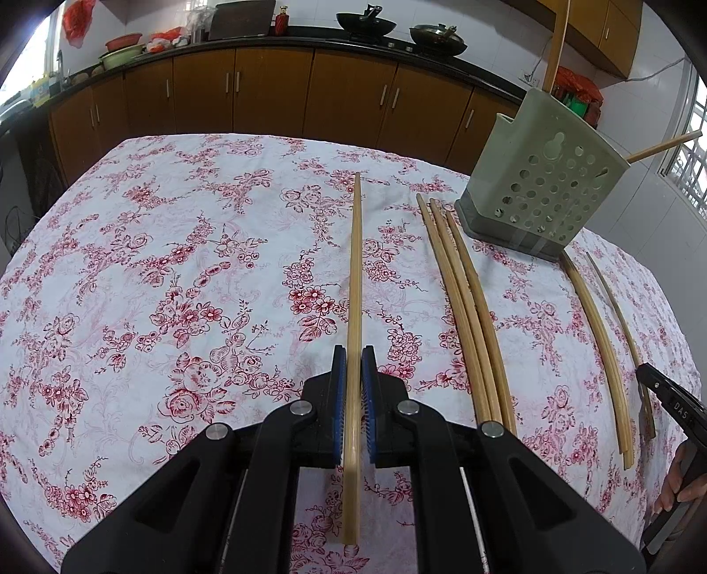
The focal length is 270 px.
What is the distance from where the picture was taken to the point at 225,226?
175 mm

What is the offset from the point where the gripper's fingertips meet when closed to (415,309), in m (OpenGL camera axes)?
(0.038, 0.021, -0.031)

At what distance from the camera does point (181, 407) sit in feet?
0.322

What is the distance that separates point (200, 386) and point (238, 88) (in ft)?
4.682

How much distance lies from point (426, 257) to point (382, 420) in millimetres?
143

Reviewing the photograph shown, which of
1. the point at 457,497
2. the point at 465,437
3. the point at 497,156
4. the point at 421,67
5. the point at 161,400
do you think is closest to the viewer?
the point at 457,497

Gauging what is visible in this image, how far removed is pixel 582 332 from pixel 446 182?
21.9 centimetres

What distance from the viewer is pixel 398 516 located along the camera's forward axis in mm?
87

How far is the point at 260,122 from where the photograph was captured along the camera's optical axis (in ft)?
3.750

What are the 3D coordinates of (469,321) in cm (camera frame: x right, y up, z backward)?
(7.3, -2.2, -16.0)

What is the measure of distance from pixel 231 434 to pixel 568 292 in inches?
11.72

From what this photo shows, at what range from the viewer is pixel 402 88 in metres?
1.011

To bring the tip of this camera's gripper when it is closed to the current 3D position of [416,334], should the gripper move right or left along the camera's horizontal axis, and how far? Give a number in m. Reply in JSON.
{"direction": "right", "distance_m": 0.036}

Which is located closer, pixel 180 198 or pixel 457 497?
pixel 457 497

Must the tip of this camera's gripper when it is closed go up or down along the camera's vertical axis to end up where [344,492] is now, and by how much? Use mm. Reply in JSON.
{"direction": "down", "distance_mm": 51}

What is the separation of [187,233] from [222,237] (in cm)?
2.8

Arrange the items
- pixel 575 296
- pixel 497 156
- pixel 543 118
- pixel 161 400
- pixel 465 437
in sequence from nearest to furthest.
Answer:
pixel 465 437 < pixel 161 400 < pixel 543 118 < pixel 497 156 < pixel 575 296

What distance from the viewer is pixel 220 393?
4.26 inches

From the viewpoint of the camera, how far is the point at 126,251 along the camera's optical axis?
0.142 m

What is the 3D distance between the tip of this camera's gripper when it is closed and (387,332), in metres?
0.028

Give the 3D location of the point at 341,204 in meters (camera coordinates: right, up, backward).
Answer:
(-0.009, 0.067, -0.215)

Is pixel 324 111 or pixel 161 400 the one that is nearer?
pixel 161 400

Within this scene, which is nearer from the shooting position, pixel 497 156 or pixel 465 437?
pixel 465 437

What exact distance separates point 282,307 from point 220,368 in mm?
47

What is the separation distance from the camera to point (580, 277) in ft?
0.745

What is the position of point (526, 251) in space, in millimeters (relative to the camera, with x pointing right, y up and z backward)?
(174, 36, -233)

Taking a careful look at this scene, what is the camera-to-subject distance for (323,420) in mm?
74
